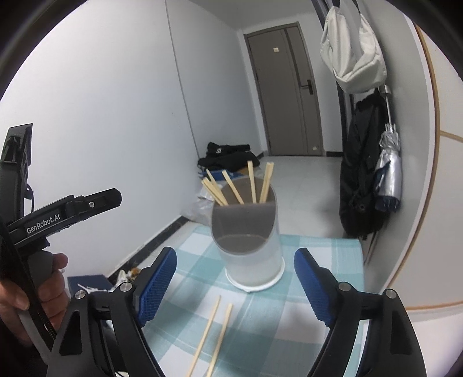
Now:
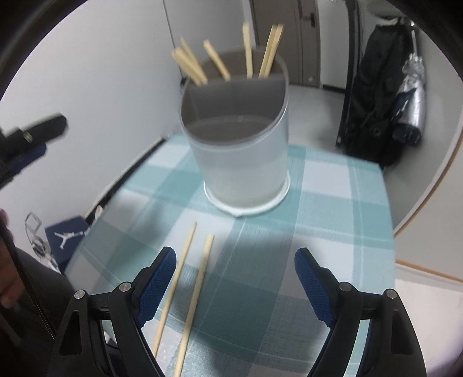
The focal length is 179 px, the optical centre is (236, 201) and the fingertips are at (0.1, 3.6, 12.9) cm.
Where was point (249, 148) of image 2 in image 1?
[255, 254]
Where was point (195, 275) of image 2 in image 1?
[220, 328]
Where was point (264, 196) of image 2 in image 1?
[266, 278]
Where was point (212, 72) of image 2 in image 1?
[229, 195]
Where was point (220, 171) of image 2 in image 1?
[238, 266]
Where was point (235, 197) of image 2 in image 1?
[247, 280]
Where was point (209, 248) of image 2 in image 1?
[229, 312]
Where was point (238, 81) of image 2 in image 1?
[247, 205]
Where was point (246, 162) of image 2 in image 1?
[253, 262]
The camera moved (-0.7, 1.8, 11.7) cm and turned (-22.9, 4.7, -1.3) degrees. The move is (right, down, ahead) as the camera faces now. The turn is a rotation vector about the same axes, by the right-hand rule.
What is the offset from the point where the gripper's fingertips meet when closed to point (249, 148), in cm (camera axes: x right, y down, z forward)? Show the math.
Match in image 1: (255, 254)
Lens distortion: too large to triangulate
Depth ≈ 14.2 cm
Right of the camera = (x − centre x) × depth ÷ focal length = (249 − 236) × 14.2 ÷ 179 = 1.0 cm
Down from the camera = (y − centre y) × depth ÷ focal length = (148 − 201) × 14.2 ÷ 179 = -4.2 cm
Offset = (right, down, depth) − fingertips = (1.0, -4.2, 14.2) − (0.1, 3.6, 12.9) = (0.9, -7.8, 1.3) cm
Between the fingers? no
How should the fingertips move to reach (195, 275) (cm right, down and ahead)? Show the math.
Match in image 1: (220, 328)
Lens distortion: too large to triangulate
Depth ≈ 17.4 cm
Right of the camera ≈ -4.3 cm
Down from the camera ≈ 7.8 cm
Offset = (right, down, depth) − fingertips = (-4.3, 7.8, 17.4) − (0.1, 3.6, 12.9) = (-4.4, 4.2, 4.5) cm
Between the fingers? no
